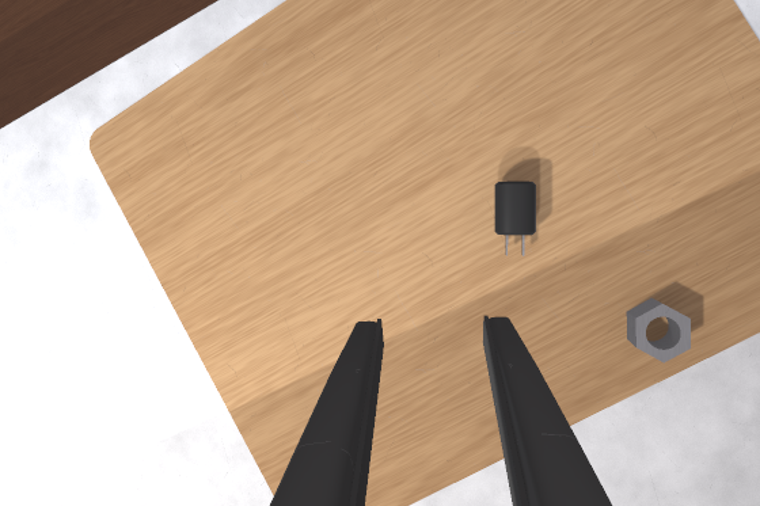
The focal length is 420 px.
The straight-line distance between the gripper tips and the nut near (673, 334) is 0.30 m.
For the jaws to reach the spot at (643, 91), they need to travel 0.17 m right, 0.01 m up and 0.27 m forward.
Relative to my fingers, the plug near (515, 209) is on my right.
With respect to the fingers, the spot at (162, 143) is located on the left.
